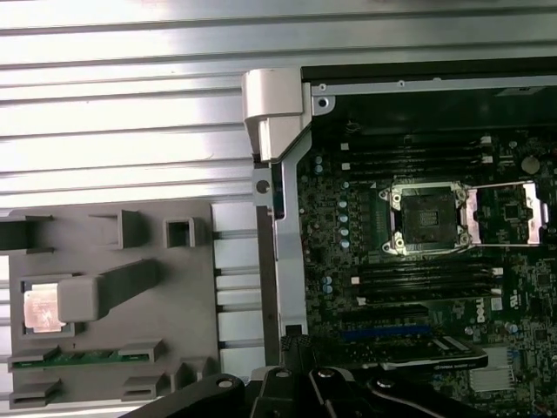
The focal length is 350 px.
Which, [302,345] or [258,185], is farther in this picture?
[258,185]

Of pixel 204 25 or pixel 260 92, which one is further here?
pixel 204 25

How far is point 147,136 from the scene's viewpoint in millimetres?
379

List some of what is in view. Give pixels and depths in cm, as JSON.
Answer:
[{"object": "cpu", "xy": [39, 306], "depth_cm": 35.0}]

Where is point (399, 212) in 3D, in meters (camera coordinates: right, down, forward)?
(0.128, -0.002, 0.361)

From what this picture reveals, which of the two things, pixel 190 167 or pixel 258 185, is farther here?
pixel 190 167

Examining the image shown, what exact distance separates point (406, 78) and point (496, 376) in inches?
12.78

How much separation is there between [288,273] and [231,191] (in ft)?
0.62

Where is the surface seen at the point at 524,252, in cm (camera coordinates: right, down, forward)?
(26.5, 4.1, 36.6)

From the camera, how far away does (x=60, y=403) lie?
1.202 feet

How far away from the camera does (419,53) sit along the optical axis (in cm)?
38.3

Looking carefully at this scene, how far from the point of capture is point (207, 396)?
0.311 ft

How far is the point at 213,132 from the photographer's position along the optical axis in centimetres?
38.0

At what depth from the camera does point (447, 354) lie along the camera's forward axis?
11.52 inches

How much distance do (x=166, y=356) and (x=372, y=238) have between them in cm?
25.3

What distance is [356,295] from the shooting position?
13.95 inches

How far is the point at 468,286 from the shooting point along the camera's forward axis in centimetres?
35.8

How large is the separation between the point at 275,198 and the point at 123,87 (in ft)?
0.86
